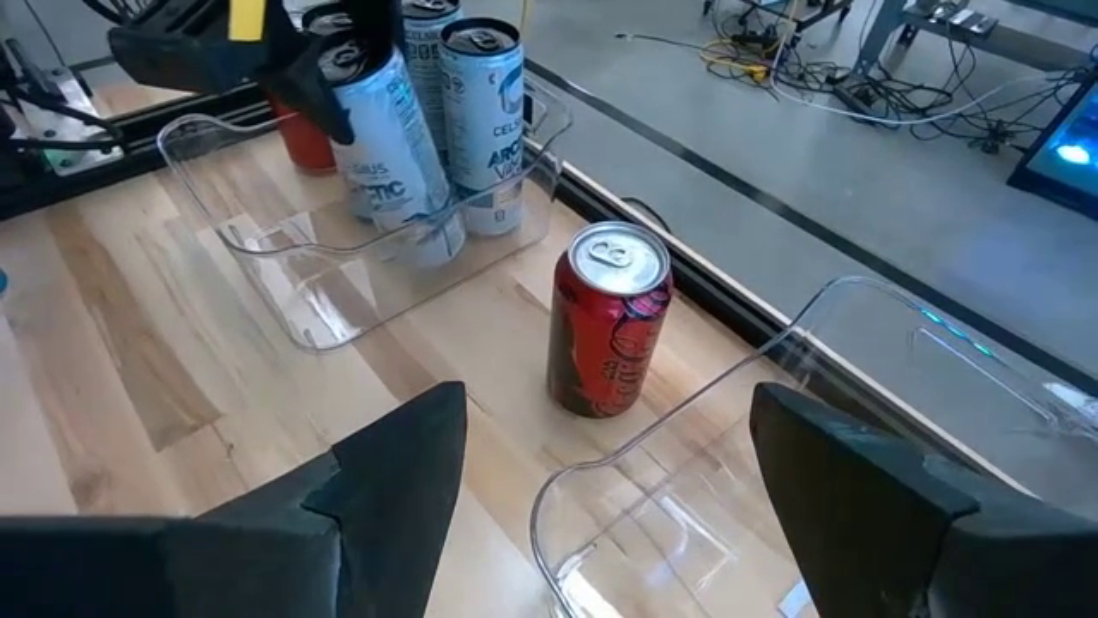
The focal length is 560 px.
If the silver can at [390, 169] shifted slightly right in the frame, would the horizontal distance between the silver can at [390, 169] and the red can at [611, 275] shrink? Yes.
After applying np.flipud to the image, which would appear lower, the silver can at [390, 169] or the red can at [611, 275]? The silver can.
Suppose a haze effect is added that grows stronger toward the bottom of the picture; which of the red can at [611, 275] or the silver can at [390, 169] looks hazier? The red can.
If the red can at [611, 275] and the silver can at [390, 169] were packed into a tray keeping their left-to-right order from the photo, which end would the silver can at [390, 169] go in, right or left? Left.
